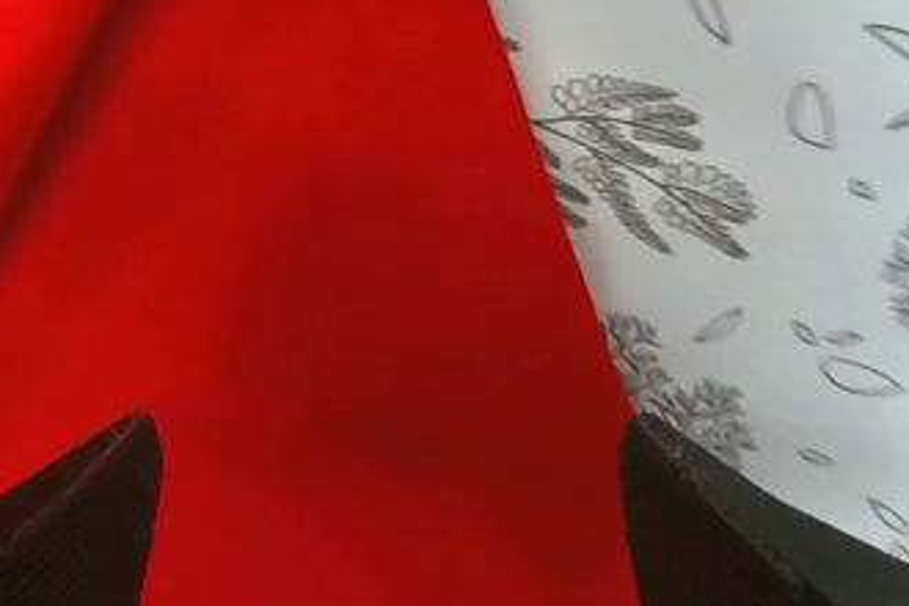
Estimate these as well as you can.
**Question:** My fingers vs the red cloth seen at <6, 50>: how far apart, left to right (cm)?
**Answer:** 5.4 cm left

**Question:** In the direction the gripper is pointing, how far off is the red cloth seen at <6, 50> (cm)?
**Answer:** ~4.4 cm

